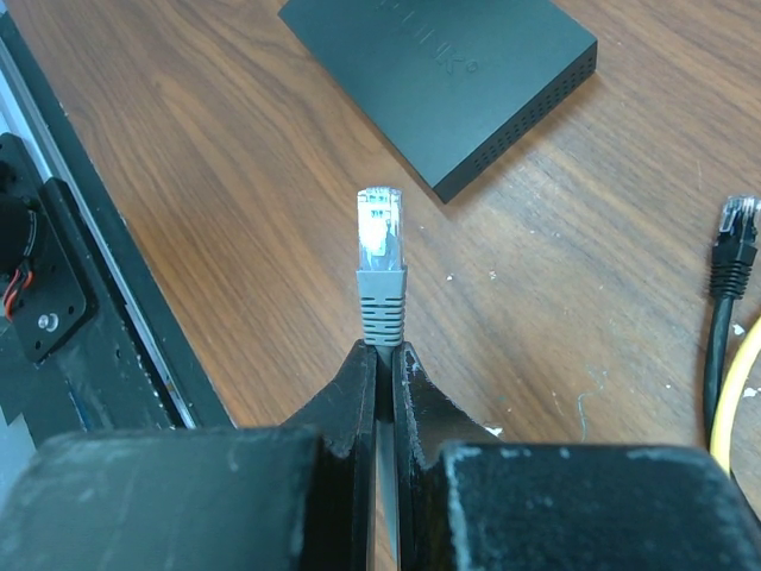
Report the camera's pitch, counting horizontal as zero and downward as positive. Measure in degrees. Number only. 65
